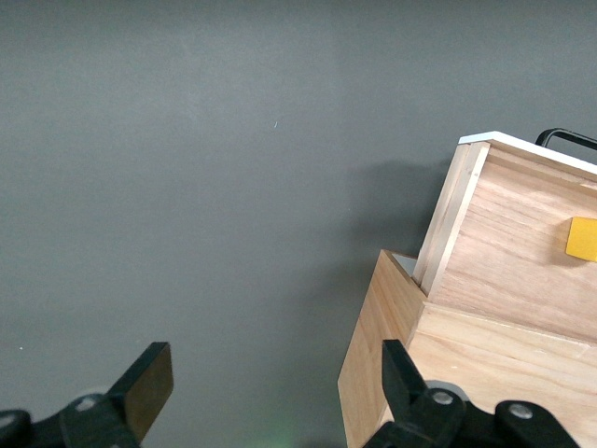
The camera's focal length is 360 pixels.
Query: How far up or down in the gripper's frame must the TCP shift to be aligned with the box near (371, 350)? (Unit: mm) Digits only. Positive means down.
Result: 138
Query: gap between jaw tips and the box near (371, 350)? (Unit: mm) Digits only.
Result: 372
